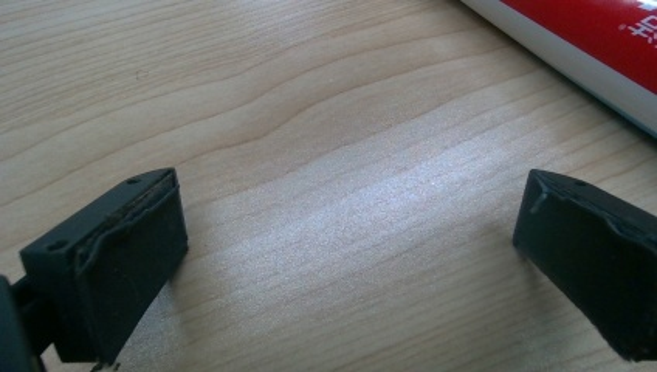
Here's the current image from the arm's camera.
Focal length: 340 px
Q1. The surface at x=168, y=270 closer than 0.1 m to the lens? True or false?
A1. True

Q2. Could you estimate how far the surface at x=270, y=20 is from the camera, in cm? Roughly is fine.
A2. ~13 cm

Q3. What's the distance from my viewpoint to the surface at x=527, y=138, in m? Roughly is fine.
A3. ~0.11 m

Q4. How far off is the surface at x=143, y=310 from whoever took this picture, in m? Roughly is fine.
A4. ~0.07 m

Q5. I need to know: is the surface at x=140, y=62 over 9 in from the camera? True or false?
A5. False

